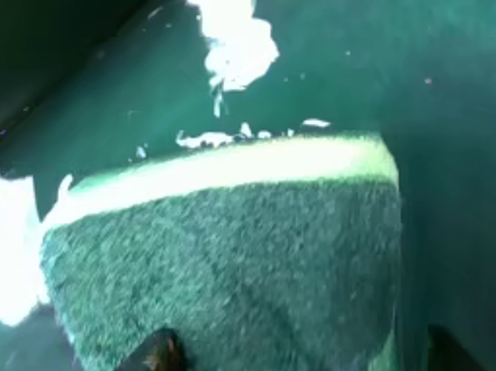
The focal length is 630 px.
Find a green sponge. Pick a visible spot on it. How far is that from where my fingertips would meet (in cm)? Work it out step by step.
Where the fingertips would meet: at (298, 362), depth ≈ 9.5 cm
Green sponge: at (228, 243), depth ≈ 8.9 cm
Forward = object depth - fingertip depth = 8.9 - 9.5 = -0.6 cm
Right of the fingertips ≈ -1.0 cm
Down from the fingertips ≈ -1.9 cm
Total distance = √(forward² + right² + down²) = √((-0.6)² + (-1.0)² + (-1.9)²) = 2.2 cm
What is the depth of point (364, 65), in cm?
11.5
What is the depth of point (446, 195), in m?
0.117
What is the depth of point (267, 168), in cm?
9.1
